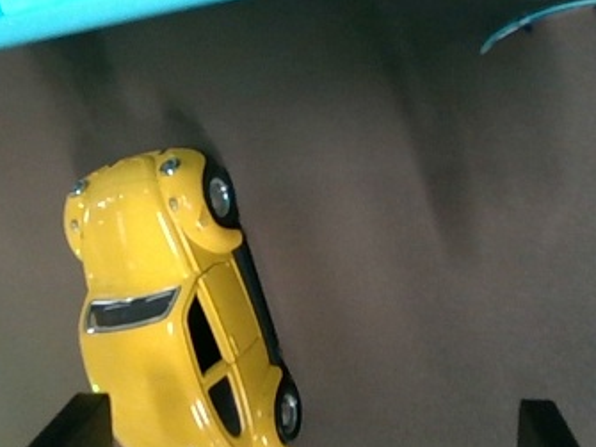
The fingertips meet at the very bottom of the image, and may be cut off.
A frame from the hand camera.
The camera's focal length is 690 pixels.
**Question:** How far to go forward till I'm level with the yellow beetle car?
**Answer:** 1.9cm.

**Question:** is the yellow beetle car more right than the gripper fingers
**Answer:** No.

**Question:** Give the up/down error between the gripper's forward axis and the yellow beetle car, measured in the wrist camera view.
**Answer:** Up: 2.0cm.

